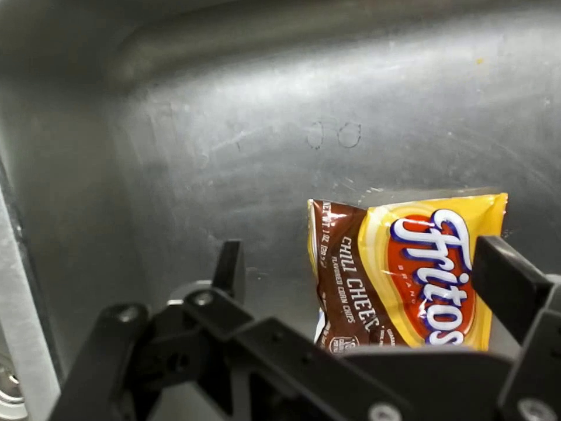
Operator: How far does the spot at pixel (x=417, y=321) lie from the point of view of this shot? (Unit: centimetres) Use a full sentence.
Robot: Along the camera's viewing axis, the spot at pixel (x=417, y=321) is 29cm out.
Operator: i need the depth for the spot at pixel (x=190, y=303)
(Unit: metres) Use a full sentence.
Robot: The distance between the lens and the spot at pixel (x=190, y=303) is 0.11m.
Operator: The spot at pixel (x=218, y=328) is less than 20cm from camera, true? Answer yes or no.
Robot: yes
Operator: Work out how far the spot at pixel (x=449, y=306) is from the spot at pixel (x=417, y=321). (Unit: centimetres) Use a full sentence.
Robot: The segment joining the spot at pixel (x=449, y=306) and the spot at pixel (x=417, y=321) has a length of 2cm.
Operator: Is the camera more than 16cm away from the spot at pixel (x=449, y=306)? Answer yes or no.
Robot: yes
